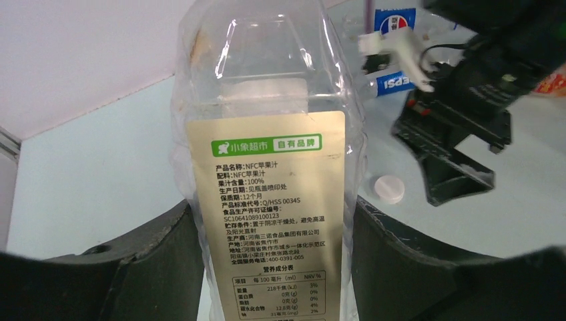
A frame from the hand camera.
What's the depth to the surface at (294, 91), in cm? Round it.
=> Maybe 10 cm.
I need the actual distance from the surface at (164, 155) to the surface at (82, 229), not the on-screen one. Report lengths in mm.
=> Somewhere around 170 mm.
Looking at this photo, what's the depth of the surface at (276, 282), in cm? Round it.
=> It's 12 cm away.
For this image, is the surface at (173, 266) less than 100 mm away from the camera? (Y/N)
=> Y
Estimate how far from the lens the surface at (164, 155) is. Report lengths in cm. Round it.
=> The camera is 51 cm from the surface at (164, 155).
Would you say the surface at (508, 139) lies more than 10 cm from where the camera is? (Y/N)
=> Y
